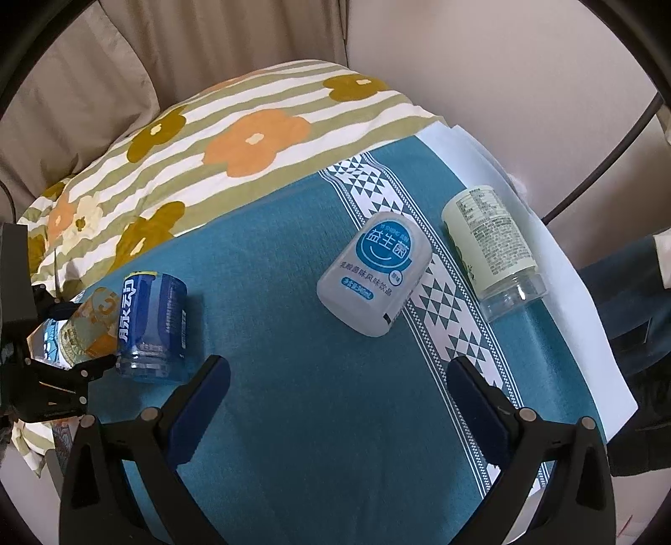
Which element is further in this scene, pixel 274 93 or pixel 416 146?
pixel 274 93

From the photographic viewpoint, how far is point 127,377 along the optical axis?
142mm

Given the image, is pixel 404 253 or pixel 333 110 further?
pixel 333 110

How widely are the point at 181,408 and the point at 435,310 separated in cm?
19.7

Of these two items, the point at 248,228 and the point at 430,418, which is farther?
the point at 248,228

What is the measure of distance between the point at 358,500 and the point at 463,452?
9.3 cm

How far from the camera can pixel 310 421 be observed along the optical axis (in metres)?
0.18

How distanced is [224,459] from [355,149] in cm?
58.5

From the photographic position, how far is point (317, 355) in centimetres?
19.8

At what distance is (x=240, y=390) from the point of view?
18.8 cm

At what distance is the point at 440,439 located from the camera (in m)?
0.17

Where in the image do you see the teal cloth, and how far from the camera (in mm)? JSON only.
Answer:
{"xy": [293, 419], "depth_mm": 179}

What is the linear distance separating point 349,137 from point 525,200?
51.3 cm

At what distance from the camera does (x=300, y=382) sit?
191 millimetres

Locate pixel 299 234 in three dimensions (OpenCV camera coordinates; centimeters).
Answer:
(-3.5, -4.9, 24.1)

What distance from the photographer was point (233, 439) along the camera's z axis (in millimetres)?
172

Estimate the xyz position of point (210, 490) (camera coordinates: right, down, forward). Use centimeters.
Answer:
(-11.0, 18.0, 15.2)

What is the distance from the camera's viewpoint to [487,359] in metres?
0.19

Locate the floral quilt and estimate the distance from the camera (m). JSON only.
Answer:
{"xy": [235, 138], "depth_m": 0.575}
